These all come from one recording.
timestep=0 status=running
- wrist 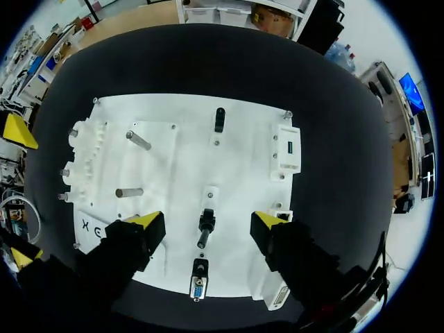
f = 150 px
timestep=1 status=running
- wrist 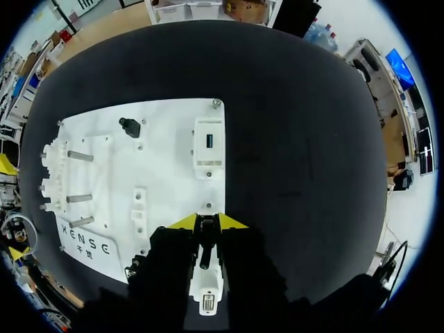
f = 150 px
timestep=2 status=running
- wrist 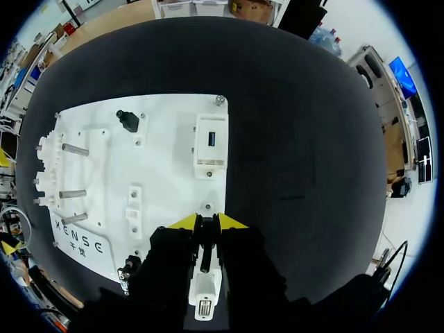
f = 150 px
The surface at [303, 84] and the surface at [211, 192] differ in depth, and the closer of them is the surface at [211, 192].
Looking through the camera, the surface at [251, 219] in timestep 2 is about 143 millimeters away.
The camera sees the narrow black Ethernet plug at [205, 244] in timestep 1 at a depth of 85 millimeters.
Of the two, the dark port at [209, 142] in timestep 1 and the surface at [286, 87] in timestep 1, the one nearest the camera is the dark port at [209, 142] in timestep 1.
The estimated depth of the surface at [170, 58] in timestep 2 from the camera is 159 millimeters.
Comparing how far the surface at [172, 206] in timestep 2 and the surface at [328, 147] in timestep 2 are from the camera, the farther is the surface at [328, 147] in timestep 2.
